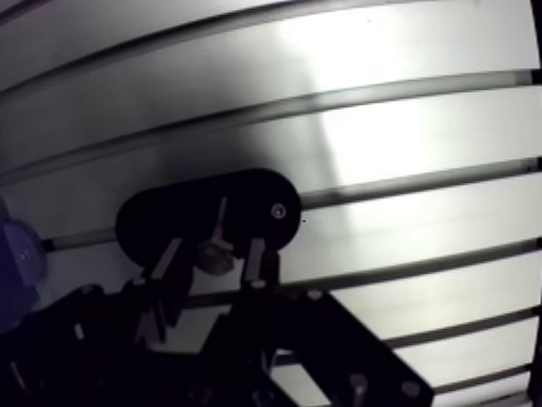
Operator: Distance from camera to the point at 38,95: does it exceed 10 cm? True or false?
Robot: True
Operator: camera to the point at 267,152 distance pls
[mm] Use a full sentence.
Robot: Measured from the camera, the point at 267,152 is 212 mm away.
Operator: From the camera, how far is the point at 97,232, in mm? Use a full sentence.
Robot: Seen from the camera, the point at 97,232 lies at a depth of 243 mm.
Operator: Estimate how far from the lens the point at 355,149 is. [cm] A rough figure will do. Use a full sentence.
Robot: Relative to the camera, the point at 355,149 sits at a depth of 21 cm.
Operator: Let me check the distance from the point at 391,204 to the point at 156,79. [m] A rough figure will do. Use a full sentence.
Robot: The 3D distance between the point at 391,204 and the point at 156,79 comes to 0.14 m.
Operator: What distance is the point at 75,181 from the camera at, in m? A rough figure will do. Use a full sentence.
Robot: The point at 75,181 sits 0.23 m from the camera.
